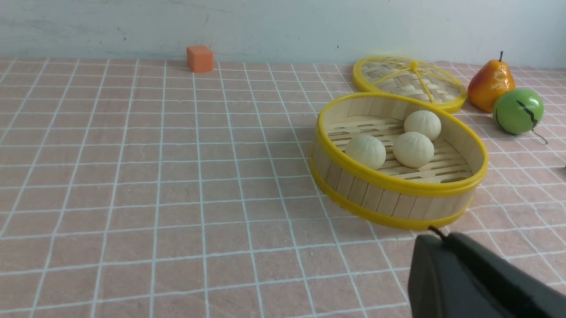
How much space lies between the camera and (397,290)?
1.310 ft

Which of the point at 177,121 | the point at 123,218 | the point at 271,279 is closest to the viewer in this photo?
the point at 271,279

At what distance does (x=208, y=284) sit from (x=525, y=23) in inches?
34.81

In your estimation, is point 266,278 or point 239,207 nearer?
point 266,278

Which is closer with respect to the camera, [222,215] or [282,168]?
[222,215]

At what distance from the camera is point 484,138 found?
687 millimetres

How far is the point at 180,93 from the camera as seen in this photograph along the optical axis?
2.140 ft

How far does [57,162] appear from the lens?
484mm

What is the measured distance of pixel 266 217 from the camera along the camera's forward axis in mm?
457

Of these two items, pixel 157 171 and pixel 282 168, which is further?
pixel 282 168

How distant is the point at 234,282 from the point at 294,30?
1.751 feet

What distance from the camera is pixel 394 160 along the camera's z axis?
53.0 cm

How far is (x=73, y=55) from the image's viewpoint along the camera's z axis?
69.8 centimetres

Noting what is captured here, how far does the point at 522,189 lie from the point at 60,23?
77.0cm

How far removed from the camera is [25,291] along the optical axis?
1.148 ft

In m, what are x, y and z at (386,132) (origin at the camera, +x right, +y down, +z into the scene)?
(0.147, -0.047, 0.587)

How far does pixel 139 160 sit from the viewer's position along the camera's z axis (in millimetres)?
507

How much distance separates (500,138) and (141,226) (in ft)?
1.979

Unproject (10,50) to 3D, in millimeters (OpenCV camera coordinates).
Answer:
(-460, -191, 668)

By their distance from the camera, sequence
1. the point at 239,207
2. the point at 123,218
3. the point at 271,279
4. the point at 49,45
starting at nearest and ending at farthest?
the point at 271,279 → the point at 123,218 → the point at 239,207 → the point at 49,45

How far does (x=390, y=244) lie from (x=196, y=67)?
18.19 inches

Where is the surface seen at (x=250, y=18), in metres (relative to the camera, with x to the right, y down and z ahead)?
(-0.066, -0.266, 0.729)

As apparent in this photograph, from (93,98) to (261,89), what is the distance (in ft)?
0.876
